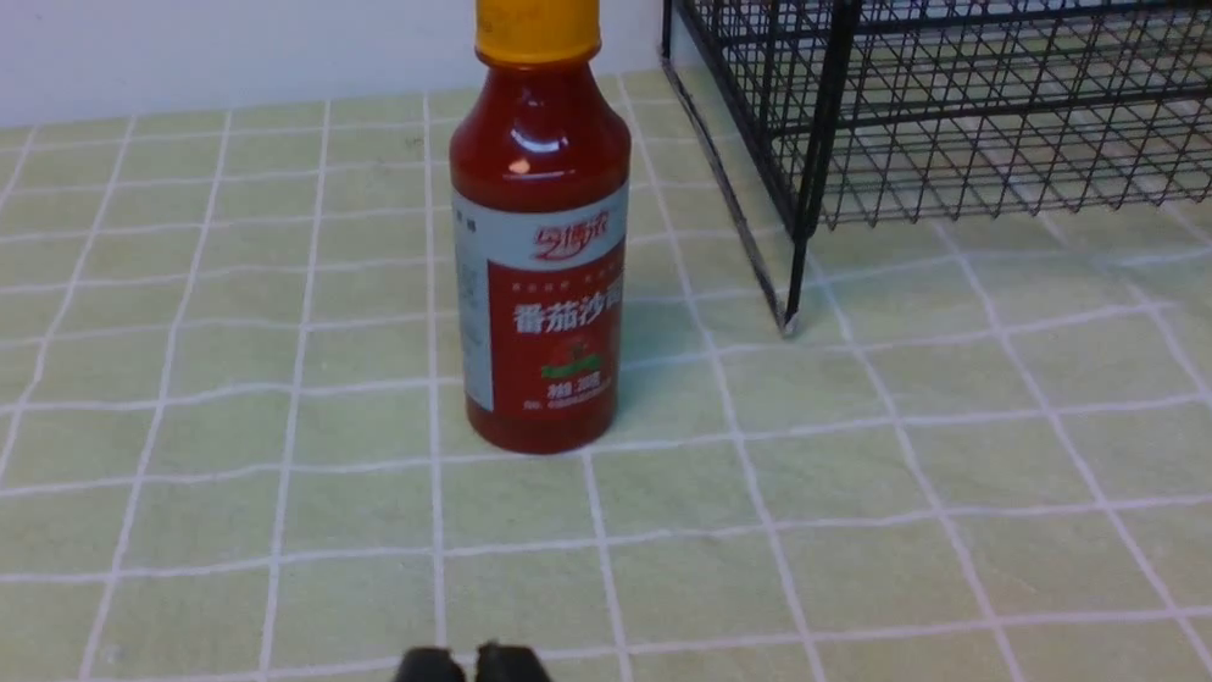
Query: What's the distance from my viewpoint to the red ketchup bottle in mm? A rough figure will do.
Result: Maybe 294 mm.
